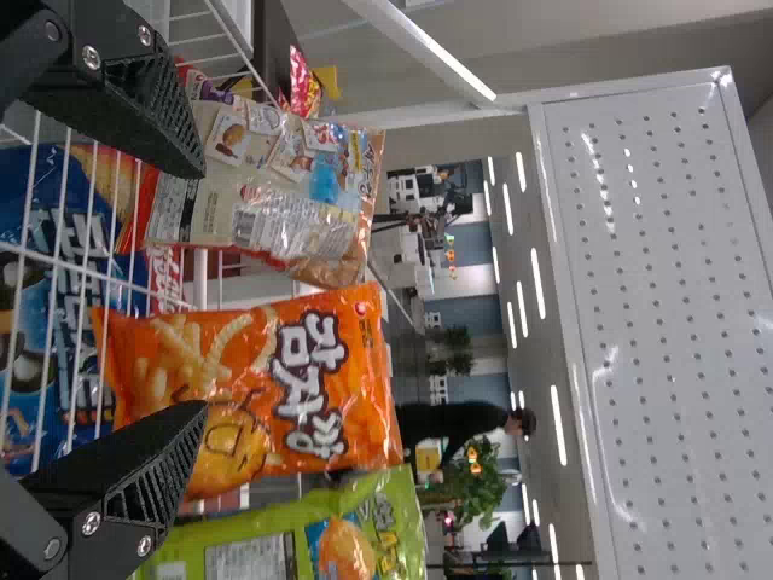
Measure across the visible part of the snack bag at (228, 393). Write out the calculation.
Physical size ~ 20.8 cm
Opposite edges: (116, 410), (385, 370)
Size in pixels = sqrt((385 - 116)**2 + (410 - 370)**2) = 272 px
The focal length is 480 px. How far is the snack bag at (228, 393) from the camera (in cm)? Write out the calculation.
Distance from the camera = focal length * physical size / size in pixels = 480 * 20.8 / 272 = 36.7 cm
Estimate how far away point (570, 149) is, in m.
0.450
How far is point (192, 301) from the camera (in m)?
0.472
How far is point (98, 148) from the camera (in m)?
0.392
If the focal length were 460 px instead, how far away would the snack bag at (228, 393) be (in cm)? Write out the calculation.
Distance from the camera = focal length * physical size / size in pixels = 460 * 20.8 / 272 = 35.2 cm
